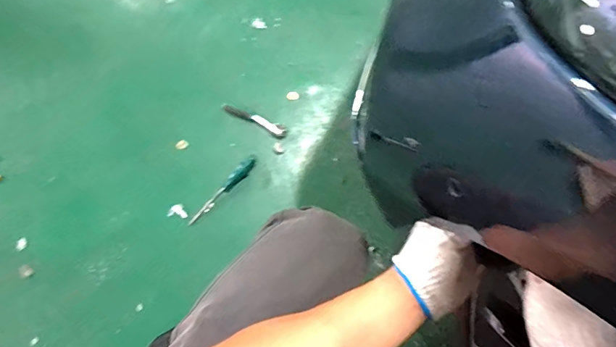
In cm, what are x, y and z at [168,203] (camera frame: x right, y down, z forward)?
(-28.1, 5.9, 86.0)

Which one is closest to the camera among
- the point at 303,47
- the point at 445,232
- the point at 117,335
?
the point at 445,232

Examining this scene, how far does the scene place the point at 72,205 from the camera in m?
0.853

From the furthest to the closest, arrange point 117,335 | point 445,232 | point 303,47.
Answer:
1. point 303,47
2. point 117,335
3. point 445,232

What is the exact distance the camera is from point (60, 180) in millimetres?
860

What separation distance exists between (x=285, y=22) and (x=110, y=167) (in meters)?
0.493

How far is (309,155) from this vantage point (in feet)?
2.961

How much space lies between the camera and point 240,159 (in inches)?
34.67

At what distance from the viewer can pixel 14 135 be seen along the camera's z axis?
86.9cm

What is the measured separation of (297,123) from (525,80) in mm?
486

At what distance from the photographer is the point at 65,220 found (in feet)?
2.779

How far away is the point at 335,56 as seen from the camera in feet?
3.103

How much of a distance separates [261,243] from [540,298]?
308 mm

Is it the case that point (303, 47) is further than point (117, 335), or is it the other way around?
point (303, 47)

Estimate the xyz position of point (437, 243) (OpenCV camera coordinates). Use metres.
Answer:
(0.136, 0.074, 0.471)

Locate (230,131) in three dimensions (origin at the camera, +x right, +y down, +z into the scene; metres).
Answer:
(-0.166, -0.090, 0.909)

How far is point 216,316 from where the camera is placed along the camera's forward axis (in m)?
0.478

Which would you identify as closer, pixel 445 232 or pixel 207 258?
pixel 445 232

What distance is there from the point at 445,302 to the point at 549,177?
203 millimetres

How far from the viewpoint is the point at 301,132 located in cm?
90.8

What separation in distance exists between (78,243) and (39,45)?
0.521 metres

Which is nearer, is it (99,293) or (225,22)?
(99,293)

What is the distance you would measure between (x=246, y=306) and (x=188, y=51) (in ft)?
2.278
